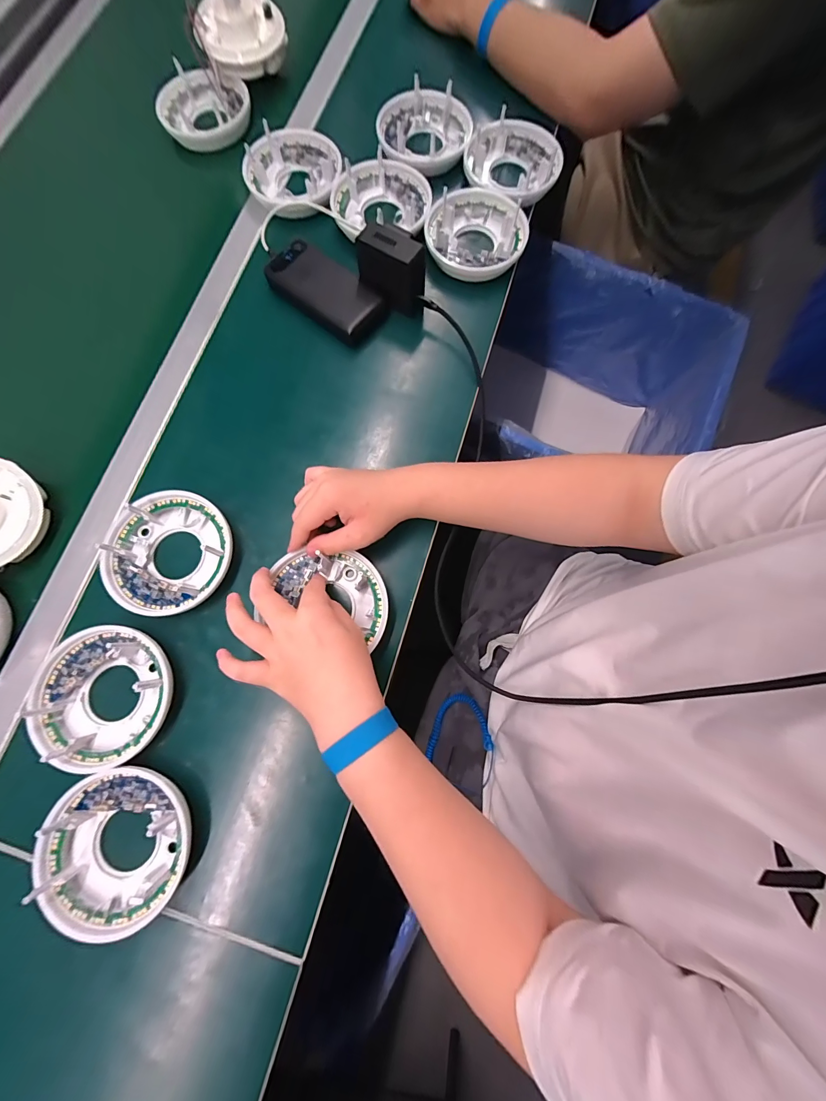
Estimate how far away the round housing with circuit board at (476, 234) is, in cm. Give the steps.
Opposite edges: (423, 233), (529, 233)
True size ≈ 14.0 cm
Apparent size = 529 - 423 = 106 px
Focal length ≈ 380 px
Distance = focal length * true size / apparent size = 380 * 14.0 / 106 = 50.2 cm
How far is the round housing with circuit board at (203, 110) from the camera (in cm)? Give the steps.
Opposite edges: (156, 94), (248, 126)
True size ≈ 14.6 cm
Apparent size = sqrt((248 - 156)^2 + (126 - 94)^2) = 97 px
Distance = focal length * true size / apparent size = 380 * 14.6 / 97 = 57.2 cm
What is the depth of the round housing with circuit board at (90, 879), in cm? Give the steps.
Opposite edges: (108, 770), (108, 944)
True size ≈ 15.8 cm
Apparent size = 944 - 770 = 174 px
Distance = focal length * true size / apparent size = 380 * 15.8 / 174 = 34.5 cm
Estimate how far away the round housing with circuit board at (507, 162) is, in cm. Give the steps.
Opposite edges: (472, 135), (554, 184)
True size ≈ 13.4 cm
Apparent size = sqrt((554 - 472)^2 + (184 - 135)^2) = 96 px
Distance = focal length * true size / apparent size = 380 * 13.4 / 96 = 53.0 cm
